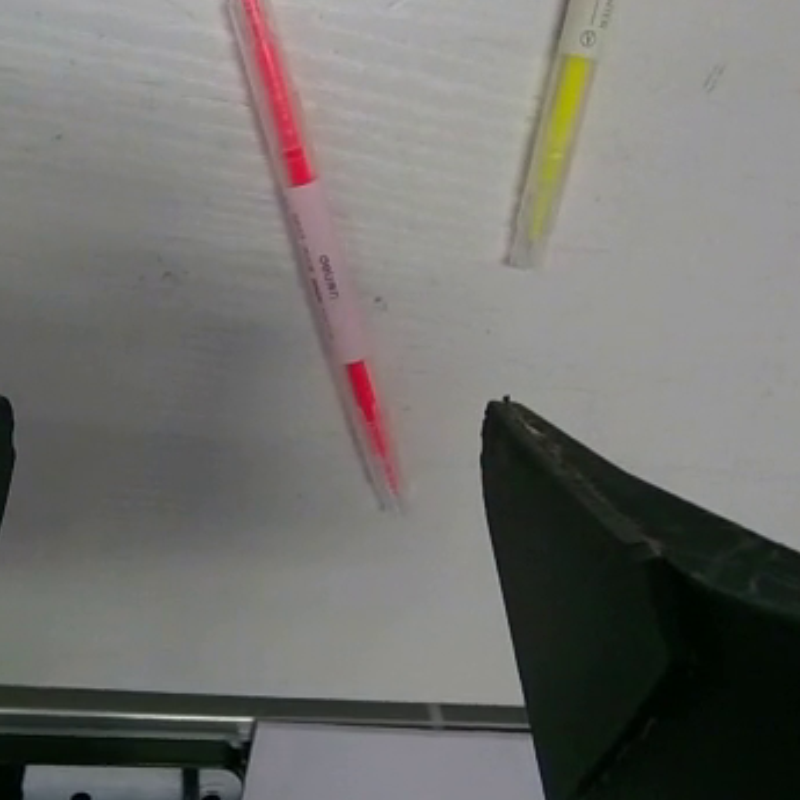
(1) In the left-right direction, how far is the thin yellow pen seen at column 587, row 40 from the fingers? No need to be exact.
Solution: right by 8 cm
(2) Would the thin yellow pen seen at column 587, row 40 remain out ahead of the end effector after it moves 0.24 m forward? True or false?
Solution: false
